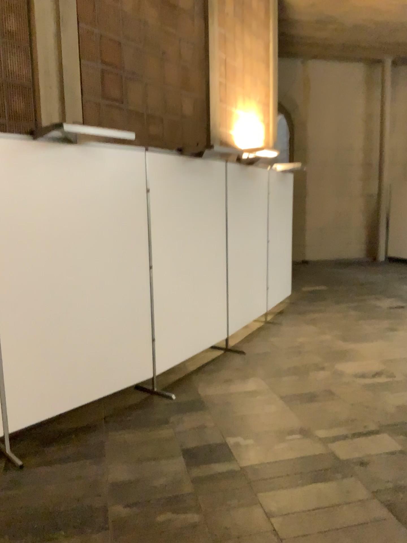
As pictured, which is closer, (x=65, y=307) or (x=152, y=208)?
(x=65, y=307)

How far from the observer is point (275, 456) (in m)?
2.76

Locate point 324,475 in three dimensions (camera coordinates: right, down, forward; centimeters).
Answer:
(68, 116, 256)

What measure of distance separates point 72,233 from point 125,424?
1.38 m

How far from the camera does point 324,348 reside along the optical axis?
15.3ft

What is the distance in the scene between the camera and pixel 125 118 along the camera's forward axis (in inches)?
146

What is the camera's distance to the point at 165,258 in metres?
3.76

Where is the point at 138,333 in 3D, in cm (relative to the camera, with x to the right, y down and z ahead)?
(-52, 49, 356)

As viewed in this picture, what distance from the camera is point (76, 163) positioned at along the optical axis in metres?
3.01

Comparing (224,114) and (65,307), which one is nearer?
(65,307)

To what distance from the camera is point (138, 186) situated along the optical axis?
3432 millimetres

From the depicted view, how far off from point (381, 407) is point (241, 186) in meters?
2.58

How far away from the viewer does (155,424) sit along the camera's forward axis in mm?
3189

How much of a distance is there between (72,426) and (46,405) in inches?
10.4

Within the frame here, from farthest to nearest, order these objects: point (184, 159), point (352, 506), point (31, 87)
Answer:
point (184, 159), point (31, 87), point (352, 506)

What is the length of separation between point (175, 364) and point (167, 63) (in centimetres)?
272

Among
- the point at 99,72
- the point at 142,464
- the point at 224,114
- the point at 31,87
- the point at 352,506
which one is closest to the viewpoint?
the point at 352,506

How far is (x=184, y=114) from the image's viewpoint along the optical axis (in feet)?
14.4

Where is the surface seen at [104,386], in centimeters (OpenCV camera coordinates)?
(-74, 86, 335)

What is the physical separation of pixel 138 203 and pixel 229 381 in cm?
169

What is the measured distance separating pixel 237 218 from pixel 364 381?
205 centimetres

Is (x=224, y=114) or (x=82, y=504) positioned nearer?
(x=82, y=504)

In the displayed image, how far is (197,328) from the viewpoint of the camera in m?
4.28
